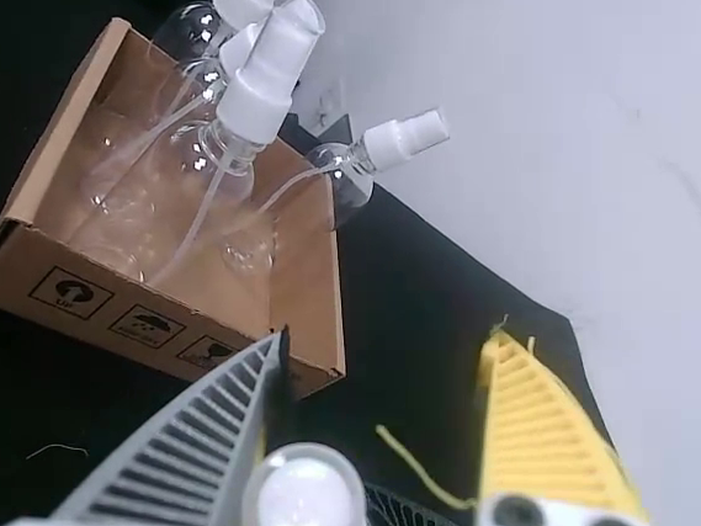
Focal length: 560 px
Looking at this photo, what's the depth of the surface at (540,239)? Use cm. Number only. 98.9
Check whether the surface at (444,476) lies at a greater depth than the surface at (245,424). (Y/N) Y
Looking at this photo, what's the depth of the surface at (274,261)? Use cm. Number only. 35.3
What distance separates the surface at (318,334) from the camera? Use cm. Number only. 28.9
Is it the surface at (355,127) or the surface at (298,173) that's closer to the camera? surface at (298,173)
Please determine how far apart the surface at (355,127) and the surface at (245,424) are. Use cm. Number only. 126.3
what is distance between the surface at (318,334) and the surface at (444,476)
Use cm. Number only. 16.4
